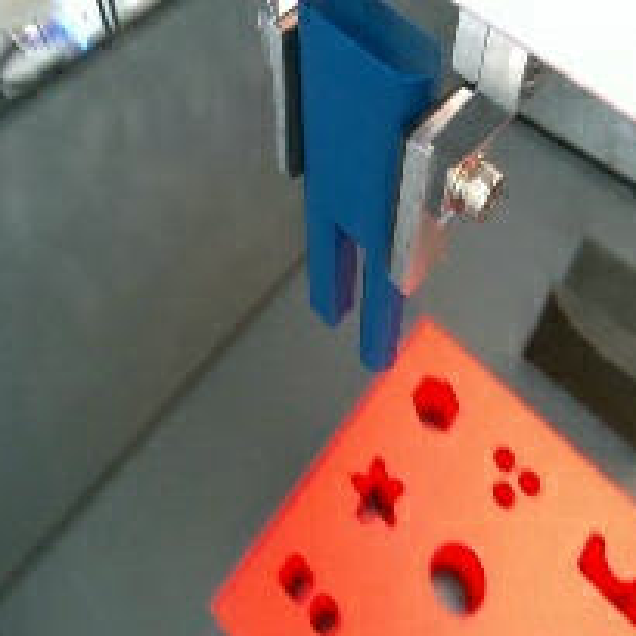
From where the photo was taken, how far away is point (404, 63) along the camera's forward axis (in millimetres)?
111

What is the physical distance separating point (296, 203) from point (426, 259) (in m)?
0.367

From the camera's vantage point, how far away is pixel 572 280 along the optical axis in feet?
1.520

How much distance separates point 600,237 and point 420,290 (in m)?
0.202

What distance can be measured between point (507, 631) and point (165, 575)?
0.243 meters

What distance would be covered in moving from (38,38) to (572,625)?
2.554 feet

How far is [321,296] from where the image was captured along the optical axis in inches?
7.39

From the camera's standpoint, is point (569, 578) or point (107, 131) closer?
point (569, 578)

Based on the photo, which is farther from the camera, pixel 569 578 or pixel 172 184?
pixel 172 184

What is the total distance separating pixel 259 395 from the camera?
0.435m

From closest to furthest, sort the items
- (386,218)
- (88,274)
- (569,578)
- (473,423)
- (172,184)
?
(386,218), (569,578), (473,423), (88,274), (172,184)

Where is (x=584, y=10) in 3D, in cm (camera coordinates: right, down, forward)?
(3.7, -3.2, 6.6)

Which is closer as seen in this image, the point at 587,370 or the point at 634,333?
the point at 587,370

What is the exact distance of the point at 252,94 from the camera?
0.456 m

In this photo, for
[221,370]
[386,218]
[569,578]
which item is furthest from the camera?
[221,370]

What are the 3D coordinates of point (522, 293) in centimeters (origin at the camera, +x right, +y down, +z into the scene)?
(20.2, -1.8, 47.4)

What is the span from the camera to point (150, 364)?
1.371ft

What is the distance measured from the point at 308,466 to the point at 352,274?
247 millimetres

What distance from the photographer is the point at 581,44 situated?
6.8 centimetres

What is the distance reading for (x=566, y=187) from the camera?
53.4 centimetres

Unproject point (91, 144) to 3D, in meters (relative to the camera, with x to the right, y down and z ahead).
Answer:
(-0.180, -0.104, 0.384)

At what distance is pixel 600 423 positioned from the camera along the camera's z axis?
411 mm

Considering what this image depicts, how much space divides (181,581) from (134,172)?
24.7cm
